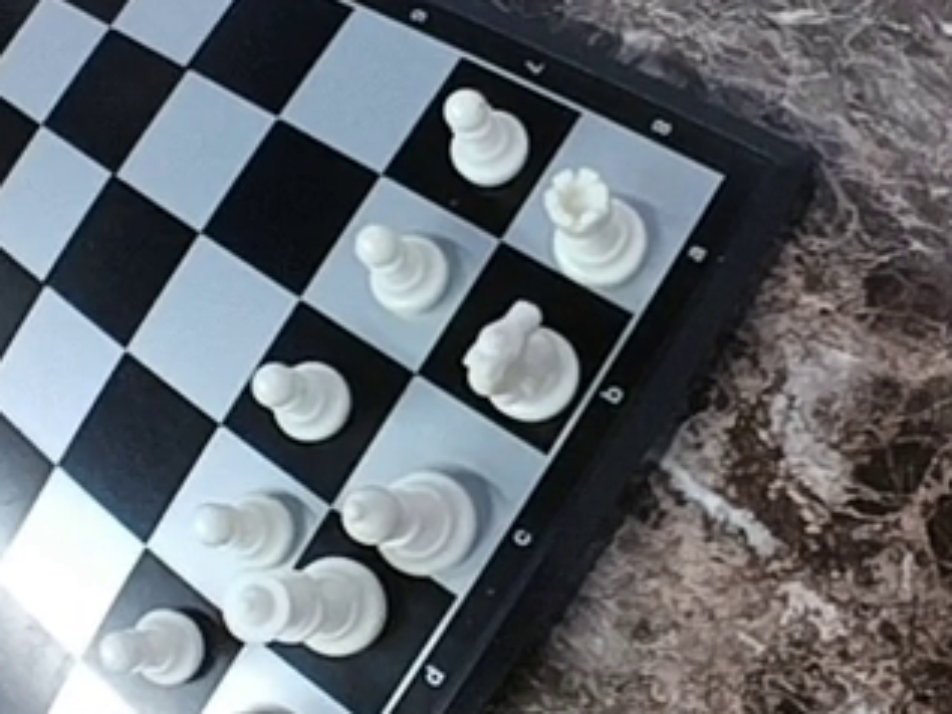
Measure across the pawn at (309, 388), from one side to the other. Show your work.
Physical size ≈ 1.5 cm
Opposite edges: (277, 421), (331, 367)
Size in the image = √((331 − 277)² + (421 − 367)²) = 76 px
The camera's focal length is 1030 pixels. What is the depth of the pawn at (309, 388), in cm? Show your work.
Distance = focal length × physical size ÷ size in the image = 1030 × 1.5 ÷ 76 = 20.3 cm
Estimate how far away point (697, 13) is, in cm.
23.1
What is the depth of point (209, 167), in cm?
23.0
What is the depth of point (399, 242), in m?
0.192
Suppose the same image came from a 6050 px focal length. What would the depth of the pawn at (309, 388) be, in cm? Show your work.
Distance = focal length × physical size ÷ size in the image = 6050 × 1.5 ÷ 76 = 119.4 cm
